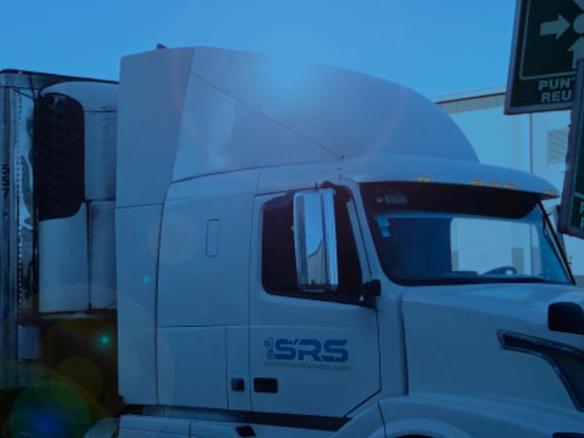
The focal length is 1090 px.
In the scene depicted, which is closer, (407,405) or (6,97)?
(407,405)

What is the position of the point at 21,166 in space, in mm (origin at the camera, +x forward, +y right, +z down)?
(8585, -2158, -429)

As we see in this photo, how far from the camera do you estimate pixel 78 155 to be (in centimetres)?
862

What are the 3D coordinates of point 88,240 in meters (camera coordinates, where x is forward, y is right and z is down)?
(8.42, -1.58, 0.16)

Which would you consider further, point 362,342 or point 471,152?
point 471,152

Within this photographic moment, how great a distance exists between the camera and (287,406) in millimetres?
6666

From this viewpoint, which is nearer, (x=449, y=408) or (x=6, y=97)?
(x=449, y=408)

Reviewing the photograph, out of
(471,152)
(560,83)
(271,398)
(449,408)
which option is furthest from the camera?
(471,152)

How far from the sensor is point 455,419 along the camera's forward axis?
18.7 feet

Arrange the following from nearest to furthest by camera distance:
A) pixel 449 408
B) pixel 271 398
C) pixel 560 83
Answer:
pixel 560 83 < pixel 449 408 < pixel 271 398

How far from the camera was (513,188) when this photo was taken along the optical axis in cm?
711

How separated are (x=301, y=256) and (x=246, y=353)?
912 mm

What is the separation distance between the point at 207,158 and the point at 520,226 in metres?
2.08

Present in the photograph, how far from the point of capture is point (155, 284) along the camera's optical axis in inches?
298

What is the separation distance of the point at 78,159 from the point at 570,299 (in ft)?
13.6

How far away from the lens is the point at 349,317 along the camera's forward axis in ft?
20.8

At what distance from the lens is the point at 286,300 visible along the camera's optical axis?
669 centimetres

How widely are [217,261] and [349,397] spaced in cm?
138

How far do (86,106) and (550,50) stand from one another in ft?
16.5

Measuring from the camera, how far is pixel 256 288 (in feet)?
22.6

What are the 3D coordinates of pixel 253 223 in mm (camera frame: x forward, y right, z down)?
(6942, -243, 32)

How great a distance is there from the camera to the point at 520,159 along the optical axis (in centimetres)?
4226

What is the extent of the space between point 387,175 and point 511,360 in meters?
1.38
